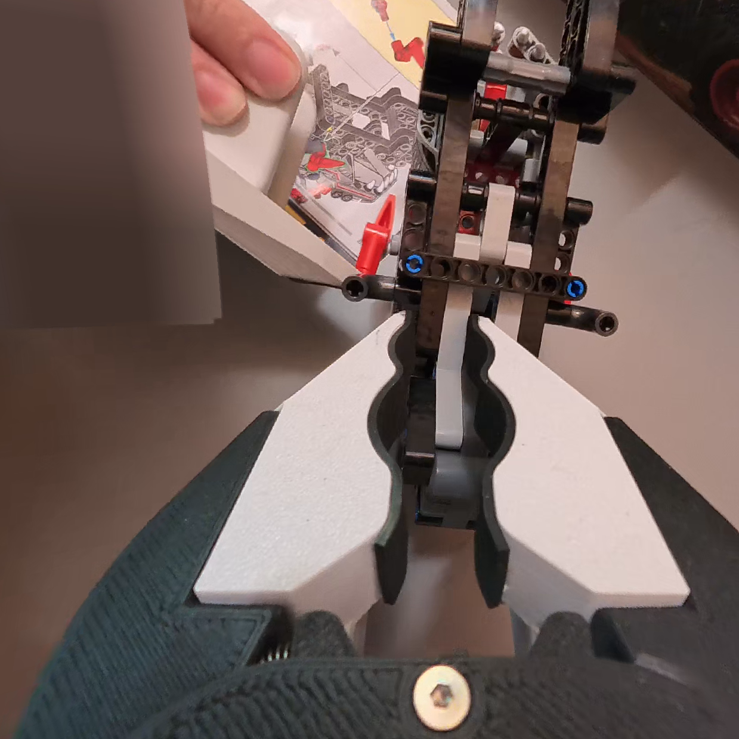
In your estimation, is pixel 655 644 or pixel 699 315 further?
pixel 699 315

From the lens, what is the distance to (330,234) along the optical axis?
223mm

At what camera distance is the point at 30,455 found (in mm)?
220

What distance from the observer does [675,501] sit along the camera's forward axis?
70 millimetres

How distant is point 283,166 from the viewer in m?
0.171

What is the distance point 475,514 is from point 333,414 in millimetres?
64

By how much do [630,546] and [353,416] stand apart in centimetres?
5.3

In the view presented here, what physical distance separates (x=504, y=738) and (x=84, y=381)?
0.222 meters

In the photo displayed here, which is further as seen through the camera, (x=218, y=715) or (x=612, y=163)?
(x=612, y=163)

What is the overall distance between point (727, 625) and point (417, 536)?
15.4cm

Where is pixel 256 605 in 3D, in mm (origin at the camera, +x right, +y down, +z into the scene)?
(-14, 31, 66)

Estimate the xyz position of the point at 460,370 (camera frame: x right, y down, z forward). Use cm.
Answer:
(2.8, 0.0, 14.1)

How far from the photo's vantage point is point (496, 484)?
7.7cm

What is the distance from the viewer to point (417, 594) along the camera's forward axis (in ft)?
0.652

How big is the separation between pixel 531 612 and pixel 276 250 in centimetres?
11.6

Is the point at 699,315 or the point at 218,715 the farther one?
the point at 699,315

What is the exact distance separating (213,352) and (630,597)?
7.60 inches

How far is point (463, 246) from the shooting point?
140mm

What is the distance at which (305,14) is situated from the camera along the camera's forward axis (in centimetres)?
23.2

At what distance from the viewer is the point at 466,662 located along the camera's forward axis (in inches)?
2.05

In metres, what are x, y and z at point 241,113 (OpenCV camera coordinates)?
(-0.034, -0.071, 0.139)
